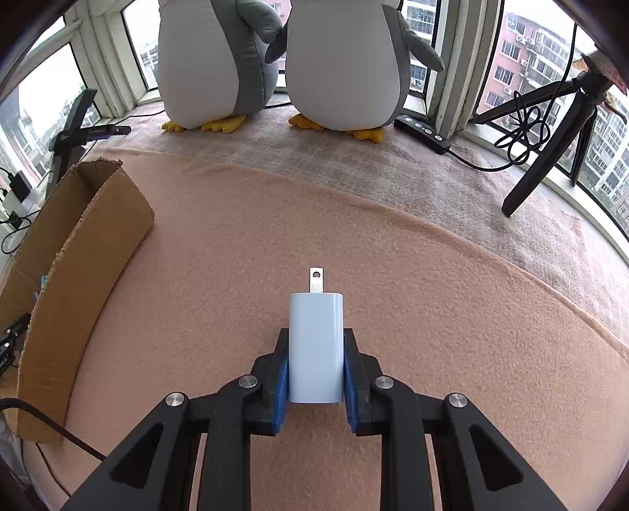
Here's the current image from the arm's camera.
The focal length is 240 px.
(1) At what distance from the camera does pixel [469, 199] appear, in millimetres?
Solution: about 171 mm
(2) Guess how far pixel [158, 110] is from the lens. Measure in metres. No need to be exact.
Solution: about 0.32 m
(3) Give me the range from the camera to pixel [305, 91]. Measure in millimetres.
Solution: about 185 mm
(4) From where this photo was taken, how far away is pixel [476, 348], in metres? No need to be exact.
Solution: about 0.12 m
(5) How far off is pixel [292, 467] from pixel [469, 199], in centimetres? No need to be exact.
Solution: about 23 cm
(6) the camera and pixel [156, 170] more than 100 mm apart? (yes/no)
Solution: yes
